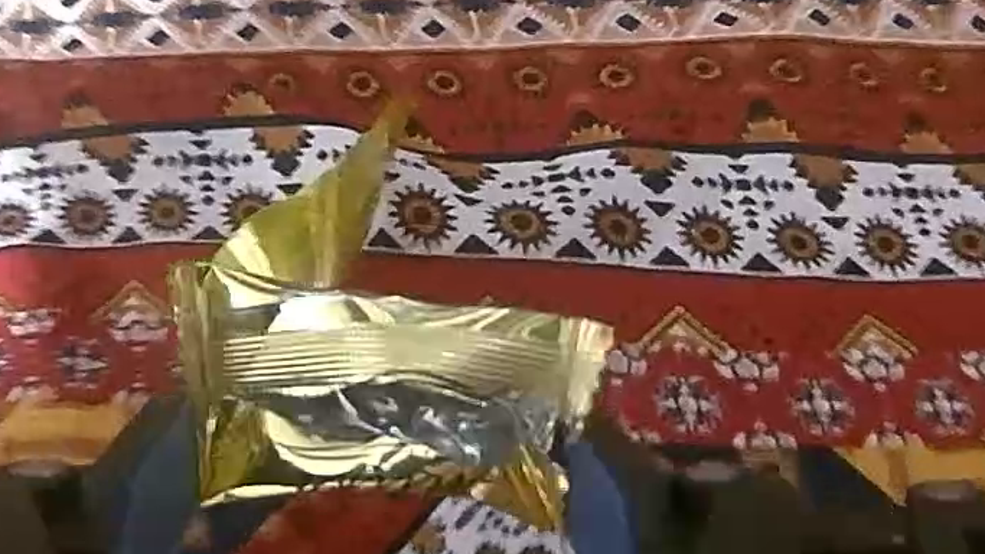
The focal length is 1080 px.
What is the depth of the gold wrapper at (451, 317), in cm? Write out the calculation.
True span: about 6.0 cm
Opposite edges: (173, 296), (609, 329)
Span in pixels = sqrt((609 - 173)^2 + (329 - 296)^2) = 437 px
Distance from the camera = focal length * true span / span in pixels = 1080 * 6.0 / 437 = 14.8 cm
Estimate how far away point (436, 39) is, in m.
0.30
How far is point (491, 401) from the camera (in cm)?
13.5
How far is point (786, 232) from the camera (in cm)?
25.2
